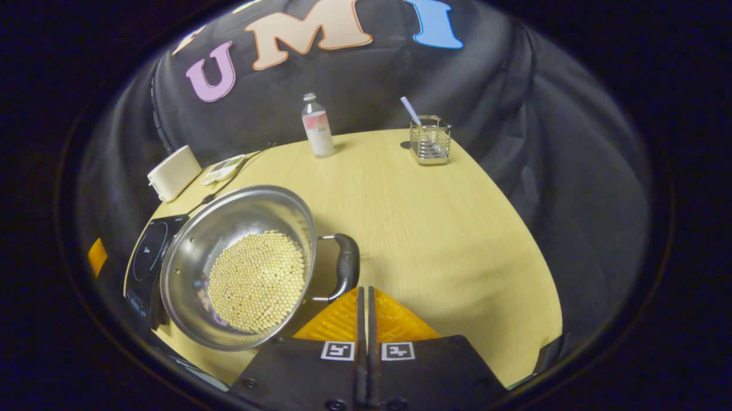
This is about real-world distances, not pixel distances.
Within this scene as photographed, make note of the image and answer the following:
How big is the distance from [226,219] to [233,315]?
18.1cm

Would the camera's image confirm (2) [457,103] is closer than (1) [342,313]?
No

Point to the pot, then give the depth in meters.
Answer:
(235,225), 0.276 meters

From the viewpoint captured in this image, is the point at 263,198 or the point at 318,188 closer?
the point at 263,198

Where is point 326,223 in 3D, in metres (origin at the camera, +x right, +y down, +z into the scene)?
(-0.062, 0.032, 0.296)

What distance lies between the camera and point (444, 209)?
0.29 m

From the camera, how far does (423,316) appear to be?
17.0 centimetres

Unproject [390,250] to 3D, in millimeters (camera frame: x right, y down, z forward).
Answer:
(33, 67, 246)

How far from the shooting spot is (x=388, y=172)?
390mm

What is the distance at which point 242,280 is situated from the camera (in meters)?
0.22

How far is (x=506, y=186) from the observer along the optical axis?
0.69 meters

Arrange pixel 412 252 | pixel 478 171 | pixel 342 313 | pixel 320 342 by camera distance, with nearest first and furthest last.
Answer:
pixel 320 342
pixel 342 313
pixel 412 252
pixel 478 171

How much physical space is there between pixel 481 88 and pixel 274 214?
70.3 cm

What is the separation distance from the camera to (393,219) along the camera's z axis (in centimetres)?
28.8

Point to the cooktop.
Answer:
[143, 261]

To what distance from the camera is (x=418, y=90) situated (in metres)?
0.48

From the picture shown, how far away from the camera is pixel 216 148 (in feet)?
1.96

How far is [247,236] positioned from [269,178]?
0.694ft

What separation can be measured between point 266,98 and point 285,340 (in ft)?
2.33
